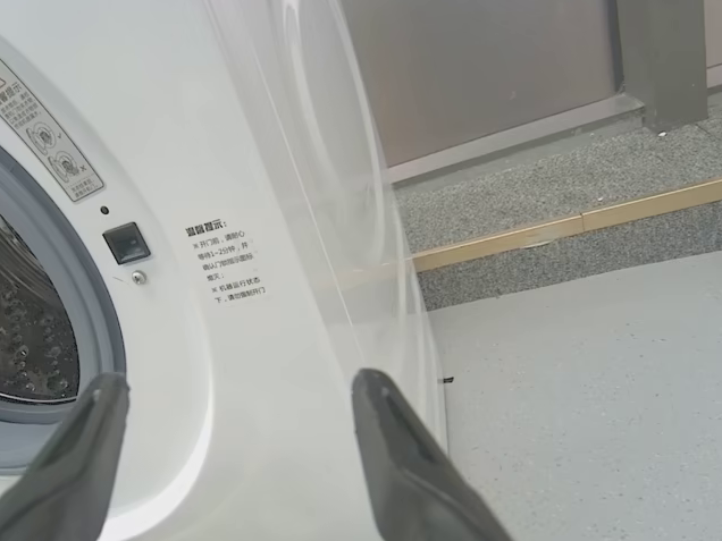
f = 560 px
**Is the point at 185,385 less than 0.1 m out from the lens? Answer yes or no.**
No.

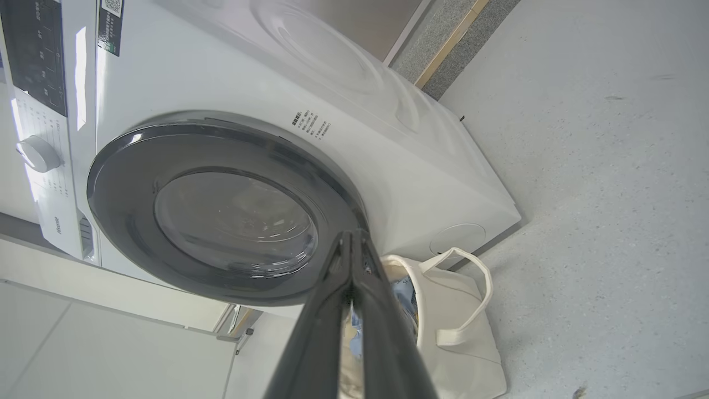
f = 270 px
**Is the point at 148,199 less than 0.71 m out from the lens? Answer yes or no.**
Yes.

